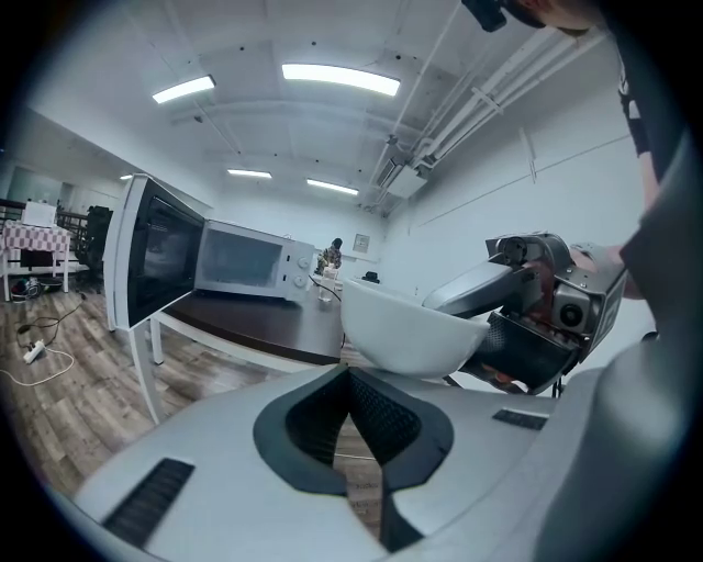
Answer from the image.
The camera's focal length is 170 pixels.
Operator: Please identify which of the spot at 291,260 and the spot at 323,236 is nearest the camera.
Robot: The spot at 291,260.
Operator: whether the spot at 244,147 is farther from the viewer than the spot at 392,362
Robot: Yep.
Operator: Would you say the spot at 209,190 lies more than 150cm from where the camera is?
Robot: Yep.
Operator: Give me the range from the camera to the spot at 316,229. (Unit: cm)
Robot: ~454cm.
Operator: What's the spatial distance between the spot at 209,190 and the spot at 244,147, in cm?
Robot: ~158cm.
